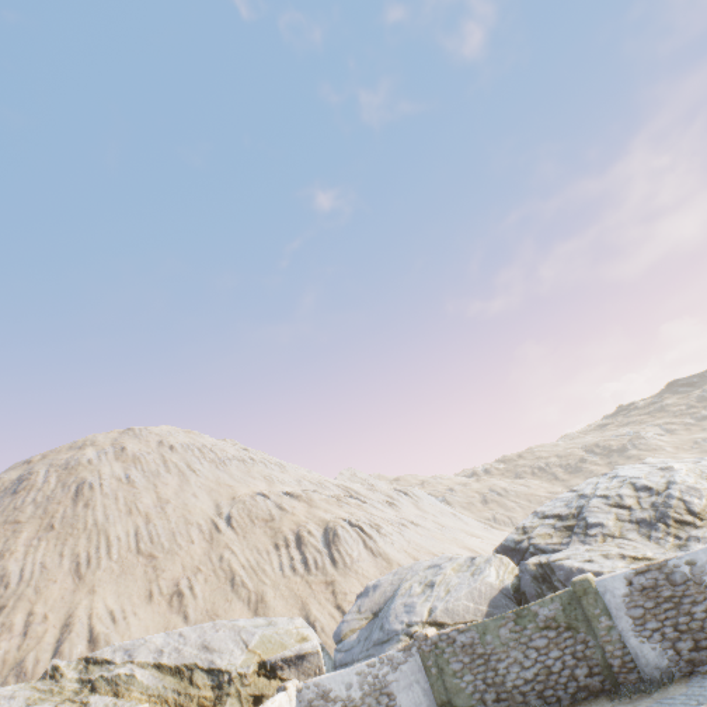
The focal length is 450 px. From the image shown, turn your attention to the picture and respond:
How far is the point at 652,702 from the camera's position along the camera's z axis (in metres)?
11.0

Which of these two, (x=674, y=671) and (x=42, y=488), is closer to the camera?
(x=674, y=671)

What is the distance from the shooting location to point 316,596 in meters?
39.3

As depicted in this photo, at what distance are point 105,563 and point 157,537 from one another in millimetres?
5683

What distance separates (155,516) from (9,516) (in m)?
19.0

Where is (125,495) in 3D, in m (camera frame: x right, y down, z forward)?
(-30.40, 19.66, 60.86)

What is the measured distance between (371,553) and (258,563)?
462 inches

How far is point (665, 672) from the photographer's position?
12.0m

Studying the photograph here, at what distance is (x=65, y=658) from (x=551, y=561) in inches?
1466

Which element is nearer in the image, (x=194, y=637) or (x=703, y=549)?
(x=703, y=549)

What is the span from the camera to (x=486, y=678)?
571 inches

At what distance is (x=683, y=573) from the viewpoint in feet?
40.7

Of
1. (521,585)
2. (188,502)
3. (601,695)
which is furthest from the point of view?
(188,502)

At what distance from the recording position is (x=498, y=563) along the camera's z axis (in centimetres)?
1990

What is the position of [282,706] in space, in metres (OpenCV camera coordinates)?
(-2.66, 13.53, 16.29)

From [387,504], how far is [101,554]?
43.3 m

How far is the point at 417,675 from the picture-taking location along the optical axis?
621 inches

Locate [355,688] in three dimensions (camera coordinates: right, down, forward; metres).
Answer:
(0.11, 12.95, 16.33)

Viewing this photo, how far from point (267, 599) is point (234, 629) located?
20612mm

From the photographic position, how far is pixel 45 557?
1895 inches

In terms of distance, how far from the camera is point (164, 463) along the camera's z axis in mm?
72806

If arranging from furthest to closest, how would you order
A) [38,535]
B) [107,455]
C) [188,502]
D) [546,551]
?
[107,455], [188,502], [38,535], [546,551]

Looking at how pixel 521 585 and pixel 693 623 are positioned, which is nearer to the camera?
pixel 693 623
